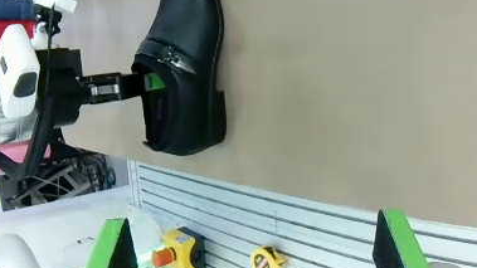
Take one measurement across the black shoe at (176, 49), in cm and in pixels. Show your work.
Physical span ≈ 10.3 cm
Endpoints: (138, 50), (219, 48)
Span in the image = √((219 − 138)² + (50 − 48)²) = 81 px
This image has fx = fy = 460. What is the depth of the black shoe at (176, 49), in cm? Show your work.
Depth = focal length × physical span / span in the image = 460 × 10.3 / 81 = 58.5 cm
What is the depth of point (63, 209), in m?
2.056
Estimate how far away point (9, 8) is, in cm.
172.8
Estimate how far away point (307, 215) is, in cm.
68.9
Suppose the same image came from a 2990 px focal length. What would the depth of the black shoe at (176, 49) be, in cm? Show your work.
Depth = focal length × physical span / span in the image = 2990 × 10.3 / 81 = 380.2 cm
